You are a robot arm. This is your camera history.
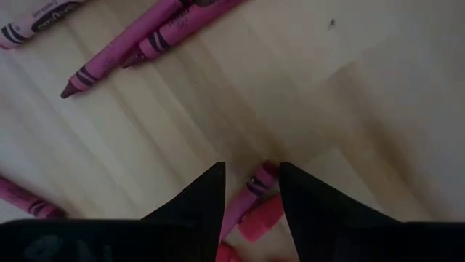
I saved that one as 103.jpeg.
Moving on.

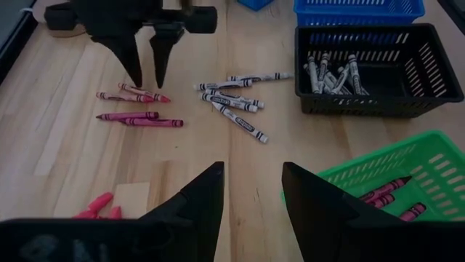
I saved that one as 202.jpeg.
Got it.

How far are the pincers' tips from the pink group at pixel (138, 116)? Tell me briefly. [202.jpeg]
About 9.9 in straight-line.
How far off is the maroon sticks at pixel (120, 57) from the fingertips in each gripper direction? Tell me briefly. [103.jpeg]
2.4 in left, 2.0 in up and 0.6 in forward.
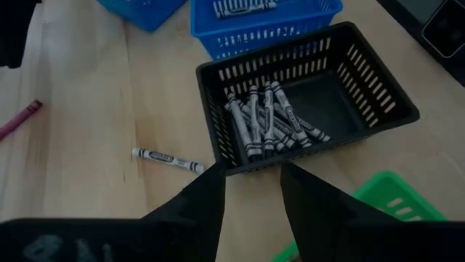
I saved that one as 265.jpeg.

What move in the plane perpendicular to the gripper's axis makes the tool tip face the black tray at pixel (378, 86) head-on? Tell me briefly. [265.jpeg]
That's 4.5 in right and 0.9 in up.
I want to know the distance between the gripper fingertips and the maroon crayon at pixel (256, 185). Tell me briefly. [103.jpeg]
Looks like 0.3 in.
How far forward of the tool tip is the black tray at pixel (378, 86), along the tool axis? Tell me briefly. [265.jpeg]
That'd be 4.2 in.
